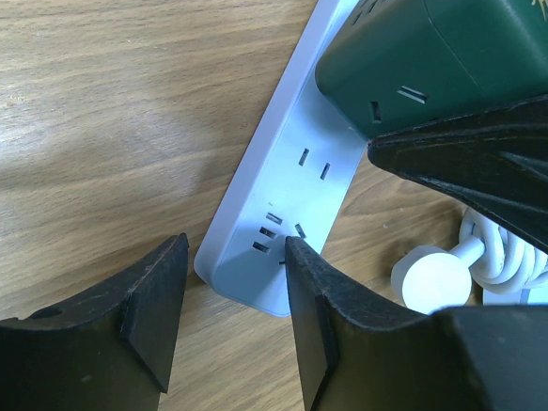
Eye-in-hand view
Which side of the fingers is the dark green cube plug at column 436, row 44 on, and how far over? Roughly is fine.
Best guess: 2in right.

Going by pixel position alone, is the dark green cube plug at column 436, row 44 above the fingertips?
Yes.

